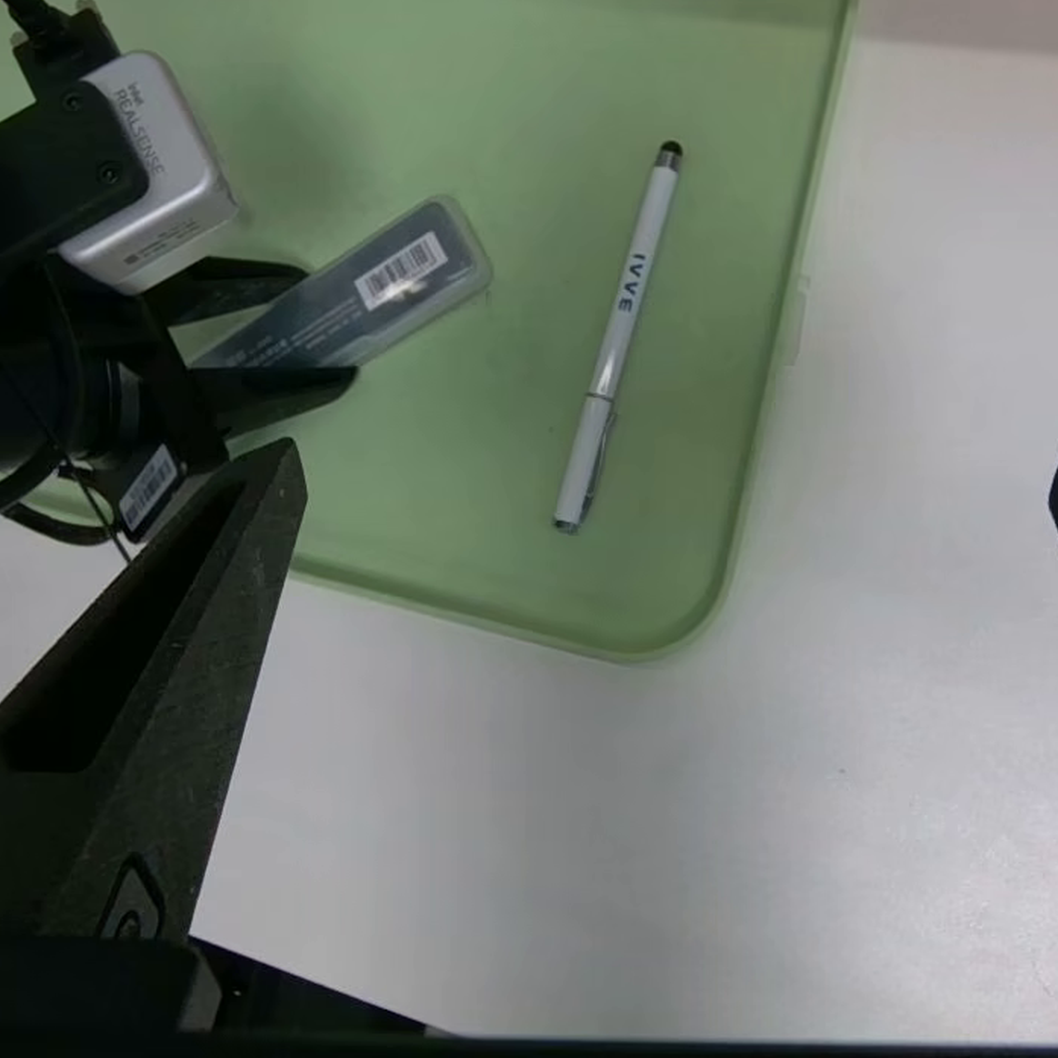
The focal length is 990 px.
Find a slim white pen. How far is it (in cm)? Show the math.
Pixel: (614, 331)
Edges: (566, 531), (670, 141)
Size in the image = sqrt((670 - 566)**2 + (531 - 141)**2) = 404 px
True size ~ 13.9 cm
Distance = focal length * true size / size in the image = 990 * 13.9 / 404 = 34.1 cm
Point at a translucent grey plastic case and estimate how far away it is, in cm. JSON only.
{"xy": [371, 293], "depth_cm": 35.4}
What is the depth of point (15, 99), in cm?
41.8
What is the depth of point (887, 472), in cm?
32.3
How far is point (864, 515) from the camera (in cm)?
32.3
